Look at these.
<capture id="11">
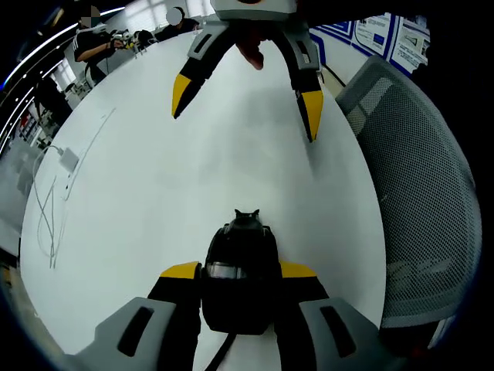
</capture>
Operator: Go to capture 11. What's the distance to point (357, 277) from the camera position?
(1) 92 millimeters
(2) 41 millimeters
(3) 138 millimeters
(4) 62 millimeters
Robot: 3
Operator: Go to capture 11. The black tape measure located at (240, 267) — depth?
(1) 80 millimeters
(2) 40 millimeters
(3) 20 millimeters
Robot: 1
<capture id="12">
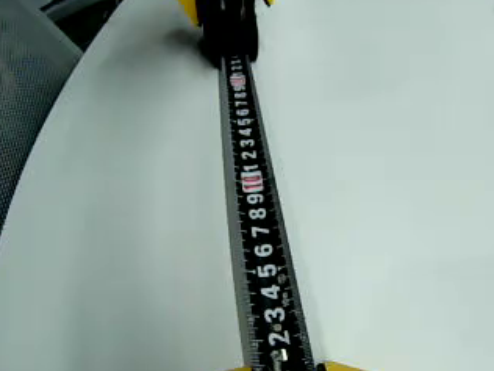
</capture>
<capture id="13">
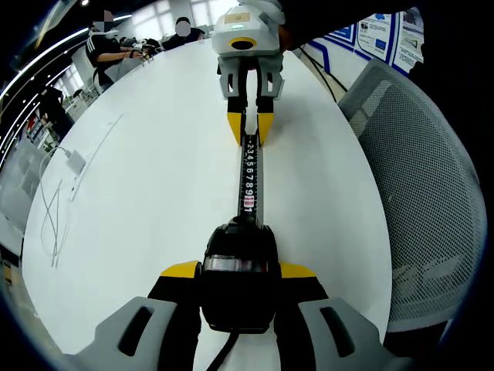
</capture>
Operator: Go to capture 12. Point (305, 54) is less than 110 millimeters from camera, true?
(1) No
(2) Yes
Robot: 1
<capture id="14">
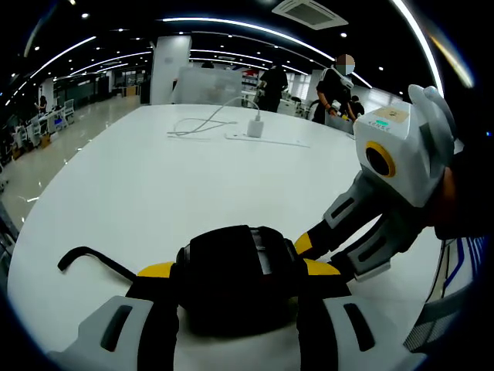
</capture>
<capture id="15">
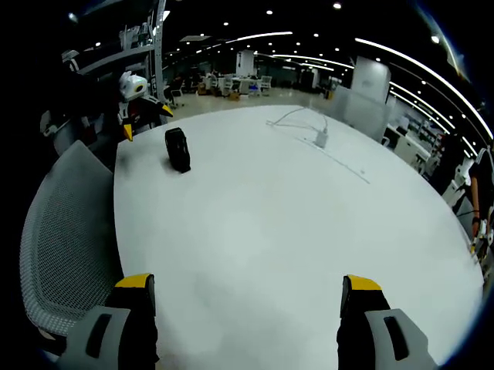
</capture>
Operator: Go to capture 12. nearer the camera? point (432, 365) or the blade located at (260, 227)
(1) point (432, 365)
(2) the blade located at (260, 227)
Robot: 1
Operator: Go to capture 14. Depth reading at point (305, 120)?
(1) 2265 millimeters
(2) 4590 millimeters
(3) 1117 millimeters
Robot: 3
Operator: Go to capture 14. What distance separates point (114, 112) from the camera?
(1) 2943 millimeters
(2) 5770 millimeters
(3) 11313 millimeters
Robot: 1
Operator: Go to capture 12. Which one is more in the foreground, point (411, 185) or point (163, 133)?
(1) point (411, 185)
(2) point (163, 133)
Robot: 1
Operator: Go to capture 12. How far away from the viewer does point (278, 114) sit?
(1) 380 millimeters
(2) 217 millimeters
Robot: 2
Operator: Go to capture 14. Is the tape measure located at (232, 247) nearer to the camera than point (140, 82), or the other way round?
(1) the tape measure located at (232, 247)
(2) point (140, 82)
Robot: 1
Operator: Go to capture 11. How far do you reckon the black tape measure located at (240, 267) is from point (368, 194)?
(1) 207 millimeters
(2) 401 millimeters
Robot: 1
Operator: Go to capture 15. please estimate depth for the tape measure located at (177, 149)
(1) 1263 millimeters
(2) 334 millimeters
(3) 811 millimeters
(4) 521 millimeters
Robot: 2
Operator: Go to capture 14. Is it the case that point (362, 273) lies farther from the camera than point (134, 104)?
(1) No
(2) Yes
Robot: 1
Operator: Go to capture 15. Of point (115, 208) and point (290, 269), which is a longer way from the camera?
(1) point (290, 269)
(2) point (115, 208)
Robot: 2
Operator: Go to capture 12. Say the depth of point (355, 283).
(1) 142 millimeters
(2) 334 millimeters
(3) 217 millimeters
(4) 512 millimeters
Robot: 1
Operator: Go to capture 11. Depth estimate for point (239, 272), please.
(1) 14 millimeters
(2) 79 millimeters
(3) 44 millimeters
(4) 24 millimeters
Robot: 2
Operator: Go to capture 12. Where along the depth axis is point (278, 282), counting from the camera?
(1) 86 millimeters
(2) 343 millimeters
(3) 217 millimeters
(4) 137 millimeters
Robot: 4
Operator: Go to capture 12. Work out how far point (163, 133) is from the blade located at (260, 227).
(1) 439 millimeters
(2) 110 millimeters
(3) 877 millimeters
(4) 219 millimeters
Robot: 2
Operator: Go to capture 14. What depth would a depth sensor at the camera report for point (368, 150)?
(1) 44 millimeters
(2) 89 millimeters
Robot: 2
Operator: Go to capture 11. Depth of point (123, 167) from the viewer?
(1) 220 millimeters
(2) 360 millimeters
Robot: 1
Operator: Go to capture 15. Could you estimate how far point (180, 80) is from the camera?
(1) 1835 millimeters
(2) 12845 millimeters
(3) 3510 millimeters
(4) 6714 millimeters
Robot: 3
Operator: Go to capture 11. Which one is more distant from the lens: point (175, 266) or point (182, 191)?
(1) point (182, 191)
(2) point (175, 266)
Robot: 1
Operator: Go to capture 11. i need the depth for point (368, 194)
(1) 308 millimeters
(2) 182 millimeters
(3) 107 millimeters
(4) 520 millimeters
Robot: 2
